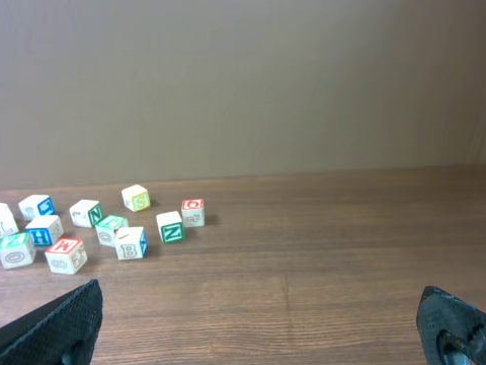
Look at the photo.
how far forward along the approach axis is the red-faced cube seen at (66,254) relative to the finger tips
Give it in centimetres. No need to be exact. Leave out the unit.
24
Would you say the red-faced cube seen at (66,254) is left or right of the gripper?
left
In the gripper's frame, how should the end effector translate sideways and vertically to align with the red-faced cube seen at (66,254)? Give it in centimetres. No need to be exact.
left: 23, down: 16
